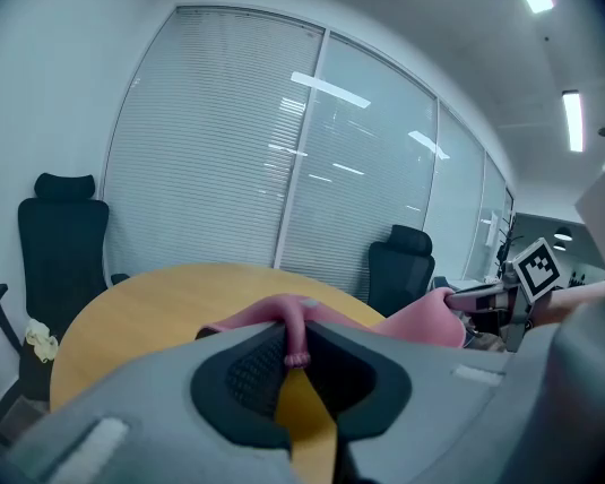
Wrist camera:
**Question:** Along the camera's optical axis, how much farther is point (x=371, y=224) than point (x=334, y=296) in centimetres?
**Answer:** 33.2

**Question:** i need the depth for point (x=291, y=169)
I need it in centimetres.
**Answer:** 86.4

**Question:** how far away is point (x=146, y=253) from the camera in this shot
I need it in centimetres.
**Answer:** 73.2

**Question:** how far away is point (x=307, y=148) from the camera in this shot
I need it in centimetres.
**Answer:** 86.3

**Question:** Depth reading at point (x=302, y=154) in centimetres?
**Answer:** 86.0

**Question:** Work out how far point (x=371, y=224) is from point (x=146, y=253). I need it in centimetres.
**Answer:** 137.3

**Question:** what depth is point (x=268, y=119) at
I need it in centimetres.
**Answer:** 77.0

